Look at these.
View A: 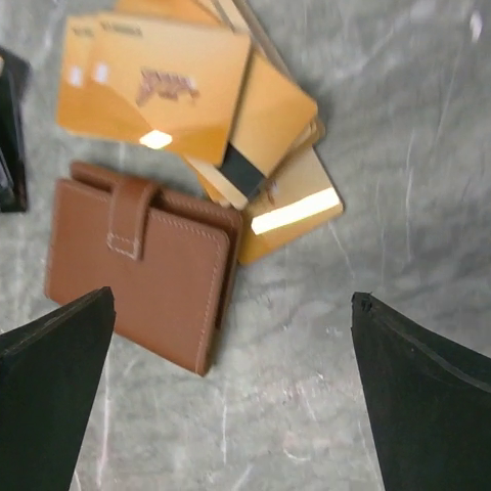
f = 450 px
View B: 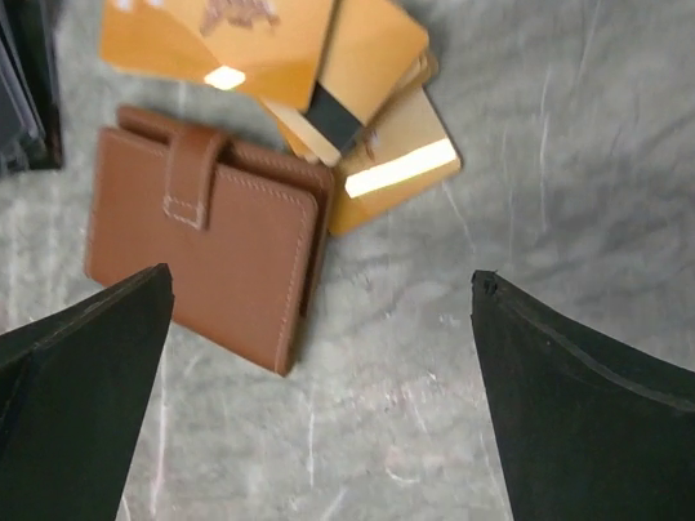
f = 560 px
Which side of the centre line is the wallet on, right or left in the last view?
left
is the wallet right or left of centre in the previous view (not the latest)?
left
